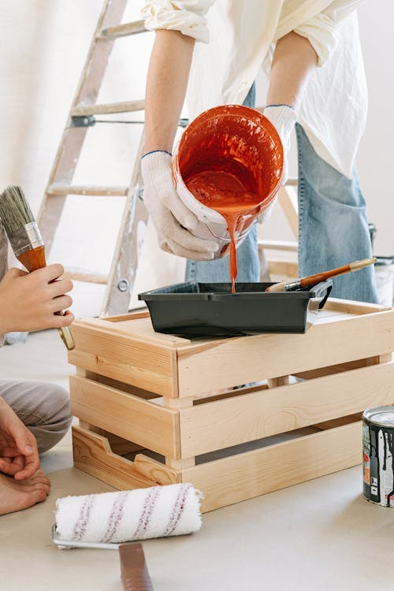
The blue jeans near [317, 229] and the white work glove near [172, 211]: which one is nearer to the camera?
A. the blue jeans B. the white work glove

B.

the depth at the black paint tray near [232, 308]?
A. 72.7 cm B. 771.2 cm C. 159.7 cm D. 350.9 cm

C.

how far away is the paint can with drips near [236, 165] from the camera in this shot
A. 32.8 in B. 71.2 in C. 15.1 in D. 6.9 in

B.

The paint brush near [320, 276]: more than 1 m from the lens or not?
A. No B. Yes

B.

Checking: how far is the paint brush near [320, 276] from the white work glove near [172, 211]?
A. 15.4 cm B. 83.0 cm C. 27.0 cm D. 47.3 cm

C.

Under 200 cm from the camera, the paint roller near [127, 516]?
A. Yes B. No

A.

